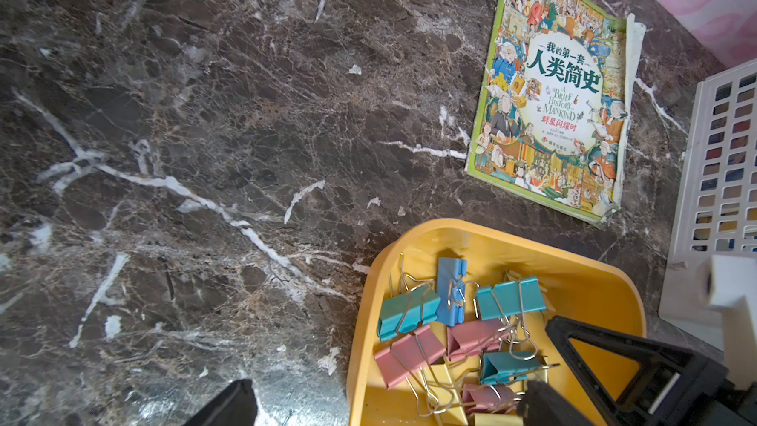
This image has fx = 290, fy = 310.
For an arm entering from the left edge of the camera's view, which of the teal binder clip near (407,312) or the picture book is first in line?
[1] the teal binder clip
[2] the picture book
1
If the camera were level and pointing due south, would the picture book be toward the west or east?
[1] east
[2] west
2
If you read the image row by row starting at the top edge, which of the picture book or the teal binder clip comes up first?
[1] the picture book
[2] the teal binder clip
1
